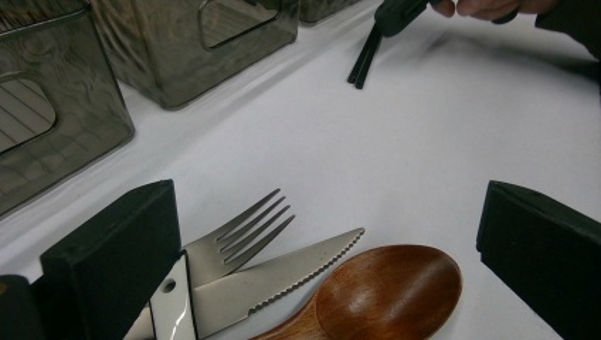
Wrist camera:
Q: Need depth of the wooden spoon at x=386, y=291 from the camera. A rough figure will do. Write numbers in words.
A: Five inches.
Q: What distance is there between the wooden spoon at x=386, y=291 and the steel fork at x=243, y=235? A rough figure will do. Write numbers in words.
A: Three inches.
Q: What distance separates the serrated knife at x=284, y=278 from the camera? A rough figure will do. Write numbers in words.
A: Five inches.
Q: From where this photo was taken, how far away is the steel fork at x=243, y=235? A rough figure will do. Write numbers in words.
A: Six inches.
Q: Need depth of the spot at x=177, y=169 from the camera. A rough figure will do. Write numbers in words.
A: Seven inches.
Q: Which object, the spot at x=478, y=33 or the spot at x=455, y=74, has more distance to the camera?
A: The spot at x=478, y=33.
